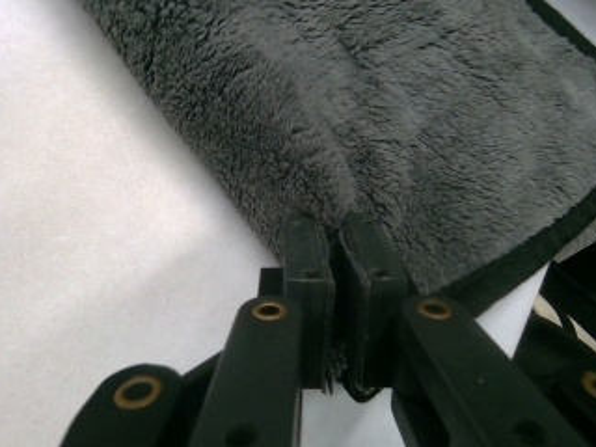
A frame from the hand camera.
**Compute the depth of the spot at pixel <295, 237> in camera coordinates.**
The range from the camera to the spot at pixel <295, 237> is 8.8 centimetres.

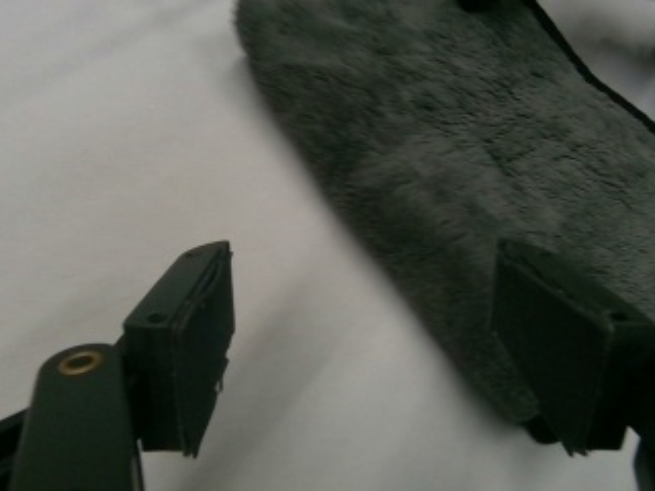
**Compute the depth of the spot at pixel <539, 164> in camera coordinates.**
The range from the camera to the spot at pixel <539, 164> is 19.4 centimetres.

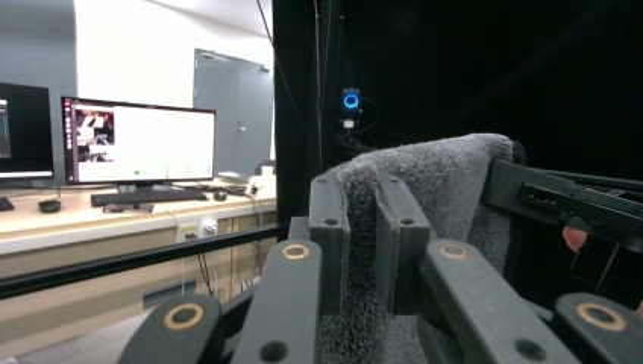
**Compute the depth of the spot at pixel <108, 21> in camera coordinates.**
The range from the camera to the spot at pixel <108, 21> is 294.2 centimetres.

